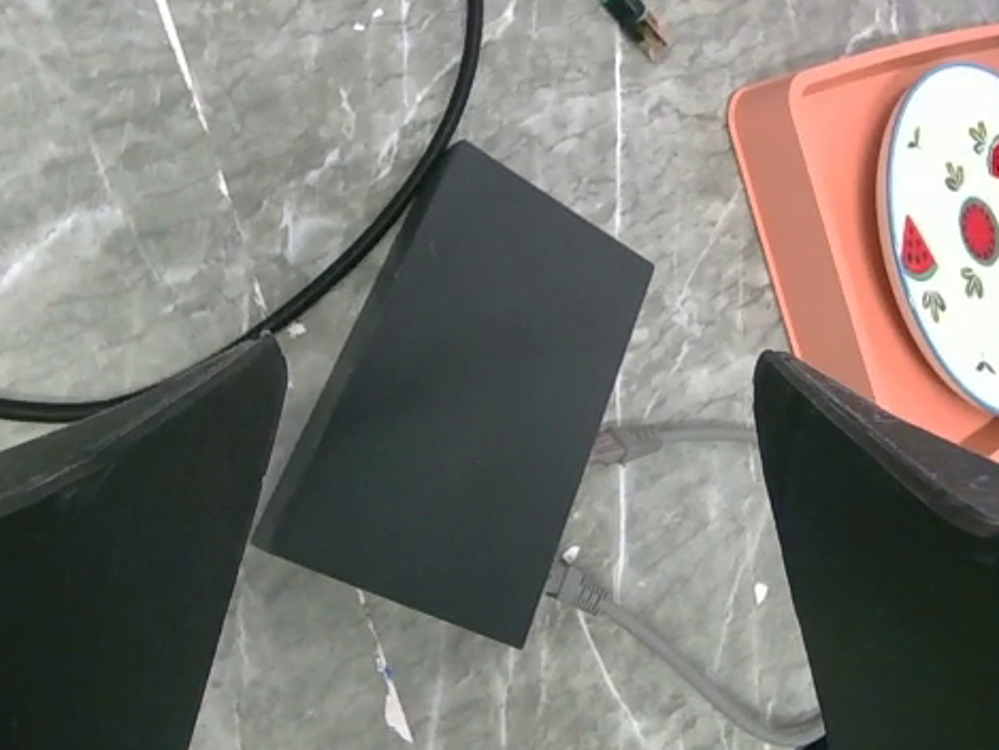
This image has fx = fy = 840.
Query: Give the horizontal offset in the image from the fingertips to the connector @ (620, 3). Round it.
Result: Right: 4 centimetres.
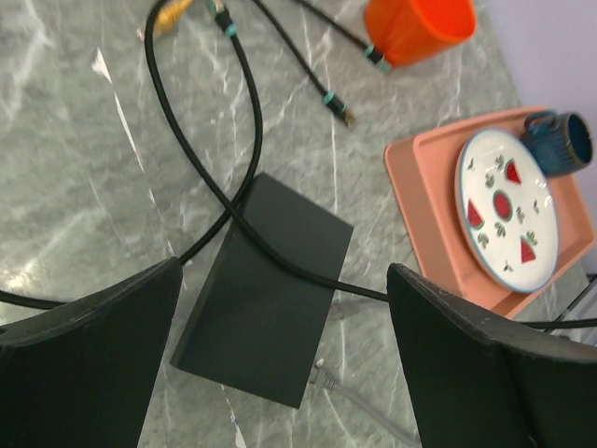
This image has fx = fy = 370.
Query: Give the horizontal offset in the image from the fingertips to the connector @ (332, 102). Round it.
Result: Right: 4 centimetres.
